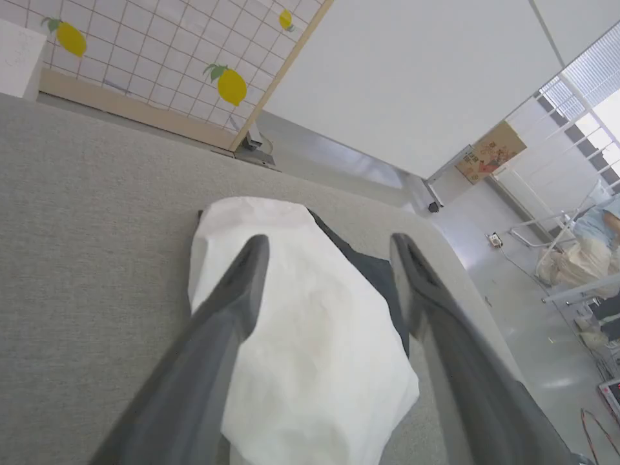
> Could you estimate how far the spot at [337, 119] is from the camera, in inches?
About 49 in from the camera.
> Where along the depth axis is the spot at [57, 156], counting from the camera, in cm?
Somewhere near 25 cm.
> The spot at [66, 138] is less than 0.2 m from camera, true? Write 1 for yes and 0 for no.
0
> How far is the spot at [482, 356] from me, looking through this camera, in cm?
7 cm from the camera.
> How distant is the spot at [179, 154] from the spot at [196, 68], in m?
The distance is about 0.51 m.
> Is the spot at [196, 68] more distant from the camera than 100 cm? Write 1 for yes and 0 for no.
0
